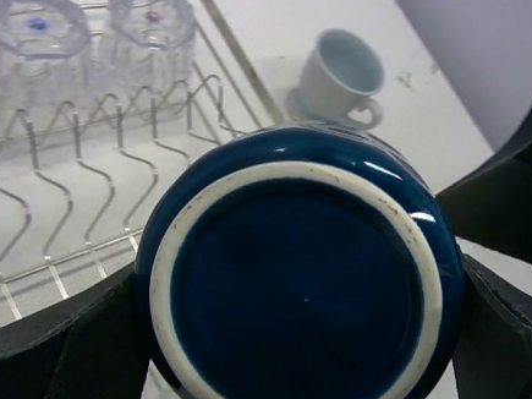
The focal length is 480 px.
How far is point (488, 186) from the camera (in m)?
0.242
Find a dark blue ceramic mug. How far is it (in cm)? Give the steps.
Location: (301, 277)
Endpoints: (151, 357), (446, 221)
Size in pixels = √((446 - 151)² + (357 - 221)²) = 325 px
True size ≈ 7.9 cm
Depth = focal length · true size / size in pixels = 480 · 7.9 / 325 = 11.7 cm
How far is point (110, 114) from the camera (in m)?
0.436
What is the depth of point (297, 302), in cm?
11.3
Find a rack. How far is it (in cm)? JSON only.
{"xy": [43, 203], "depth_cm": 38.0}
